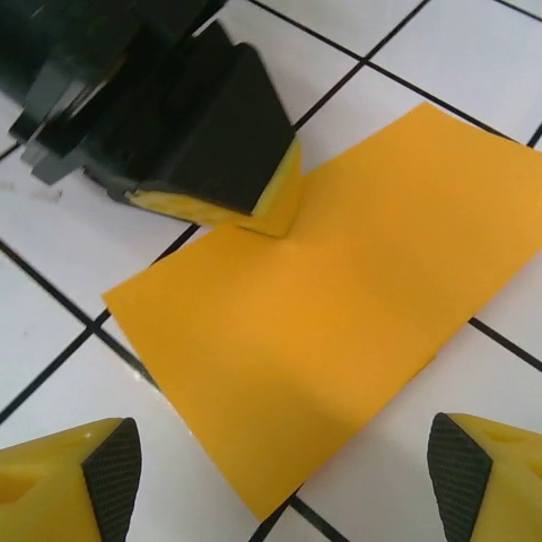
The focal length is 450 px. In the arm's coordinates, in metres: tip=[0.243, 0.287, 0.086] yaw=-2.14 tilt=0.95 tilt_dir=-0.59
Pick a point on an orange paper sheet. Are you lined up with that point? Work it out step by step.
Orange paper sheet: pixel (277, 343)
Going straight down, the gripper lands at: (278, 468)
Error right in the picture ≈ 0.000 m
Error up in the picture ≈ 0.046 m
Picture right, in the arm's axes = (cos(yaw), sin(yaw)) = (cos(-2.14), sin(-2.14)) = (-0.539, -0.842)
Picture up, in the arm's axes = (-sin(yaw), cos(yaw)) = (0.842, -0.539)
Move = error right × picture right + error up × picture up = 0.000 × (-0.539, -0.842) + 0.046 × (0.842, -0.539) = (0.039, -0.025) m
New position = tip + move = (0.243, 0.287) + (0.039, -0.025) = (0.282, 0.262) m
Distance to move = √(0.039² + (-0.025)²) = 0.046 m
Lined up (within 0.02 m)? 0.046 ≥ 0.02, so no
